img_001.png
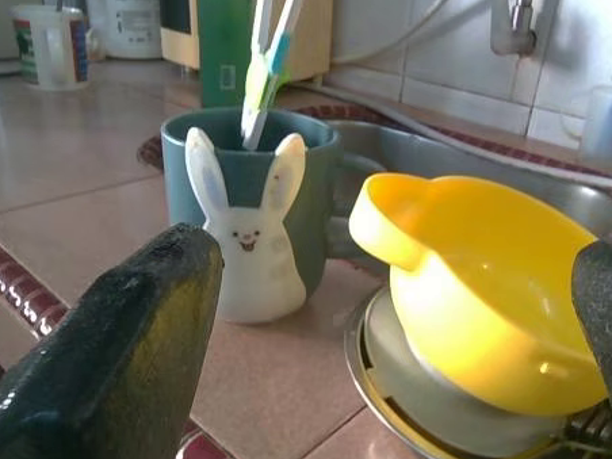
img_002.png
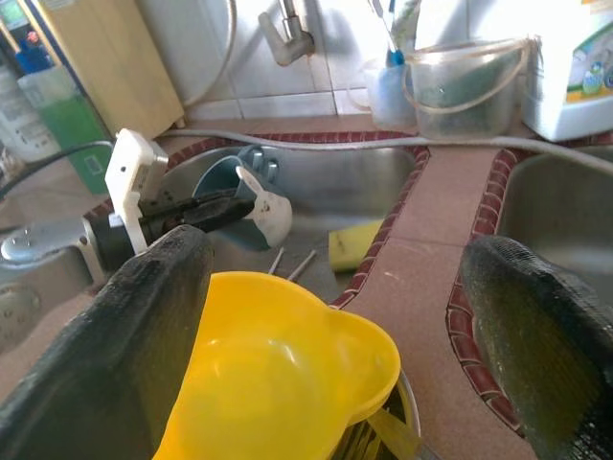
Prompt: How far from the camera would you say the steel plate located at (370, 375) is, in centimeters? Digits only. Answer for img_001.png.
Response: 21.7

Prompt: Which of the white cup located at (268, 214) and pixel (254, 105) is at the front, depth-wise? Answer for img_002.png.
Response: white cup located at (268, 214)

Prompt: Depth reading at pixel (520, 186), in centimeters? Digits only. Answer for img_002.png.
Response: 39.0

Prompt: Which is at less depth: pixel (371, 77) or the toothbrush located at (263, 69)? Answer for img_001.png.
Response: toothbrush located at (263, 69)

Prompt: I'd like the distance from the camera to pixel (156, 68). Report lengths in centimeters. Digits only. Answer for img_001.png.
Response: 85.3

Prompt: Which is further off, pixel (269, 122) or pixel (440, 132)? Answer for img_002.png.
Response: pixel (269, 122)

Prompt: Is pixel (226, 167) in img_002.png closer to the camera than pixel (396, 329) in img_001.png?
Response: no

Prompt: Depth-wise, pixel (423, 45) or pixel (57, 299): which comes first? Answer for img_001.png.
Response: pixel (57, 299)

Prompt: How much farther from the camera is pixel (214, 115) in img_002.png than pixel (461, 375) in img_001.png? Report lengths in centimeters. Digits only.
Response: 52.0

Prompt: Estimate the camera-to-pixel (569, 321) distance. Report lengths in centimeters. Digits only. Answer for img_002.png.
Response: 6.4

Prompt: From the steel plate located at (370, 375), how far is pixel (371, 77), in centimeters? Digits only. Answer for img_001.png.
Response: 62.3

